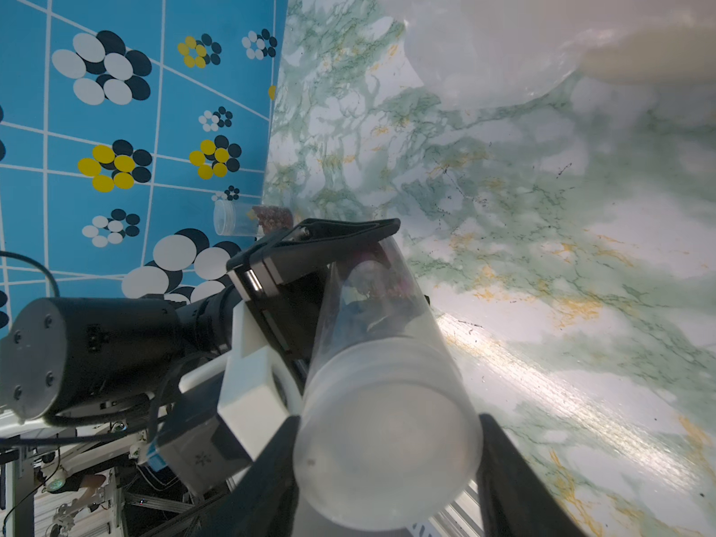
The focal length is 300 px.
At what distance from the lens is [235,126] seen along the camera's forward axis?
0.634 metres

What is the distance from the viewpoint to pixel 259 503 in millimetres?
68

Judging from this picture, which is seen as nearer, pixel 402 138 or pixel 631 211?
pixel 631 211

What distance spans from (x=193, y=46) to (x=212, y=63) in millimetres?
36

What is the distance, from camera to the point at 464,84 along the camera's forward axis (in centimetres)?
30.4

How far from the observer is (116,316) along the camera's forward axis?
0.184 m

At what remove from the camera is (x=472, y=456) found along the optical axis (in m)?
0.081

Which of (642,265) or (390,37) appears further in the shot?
(390,37)

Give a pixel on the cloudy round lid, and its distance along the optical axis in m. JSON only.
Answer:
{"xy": [377, 464], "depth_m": 0.082}

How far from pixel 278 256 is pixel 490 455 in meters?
0.133

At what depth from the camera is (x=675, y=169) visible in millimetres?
196

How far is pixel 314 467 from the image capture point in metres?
0.081

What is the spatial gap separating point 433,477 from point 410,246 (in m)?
0.292

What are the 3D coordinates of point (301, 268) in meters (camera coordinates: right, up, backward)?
(-0.031, 0.000, -0.174)

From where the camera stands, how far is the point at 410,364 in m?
0.080

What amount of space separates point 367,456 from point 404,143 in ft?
1.129

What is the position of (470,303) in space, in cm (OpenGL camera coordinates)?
(11.9, -3.4, -30.9)
